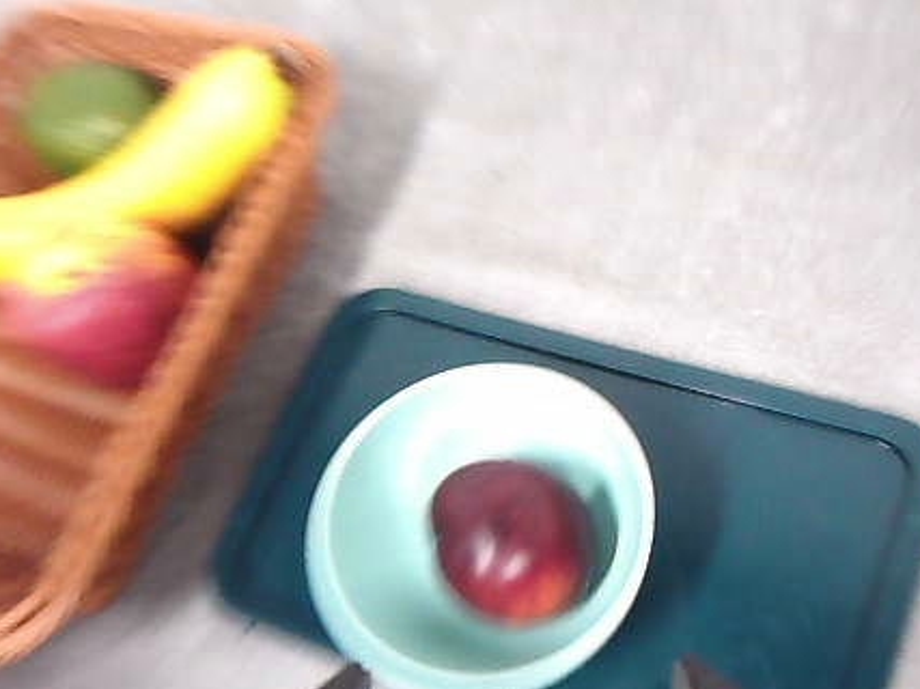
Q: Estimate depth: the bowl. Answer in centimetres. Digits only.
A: 36.3
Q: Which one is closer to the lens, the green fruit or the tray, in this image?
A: tray
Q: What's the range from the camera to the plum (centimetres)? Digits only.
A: 33.0
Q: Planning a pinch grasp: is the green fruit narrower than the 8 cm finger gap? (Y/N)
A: Y
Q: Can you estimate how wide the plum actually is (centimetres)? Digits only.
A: 5.5
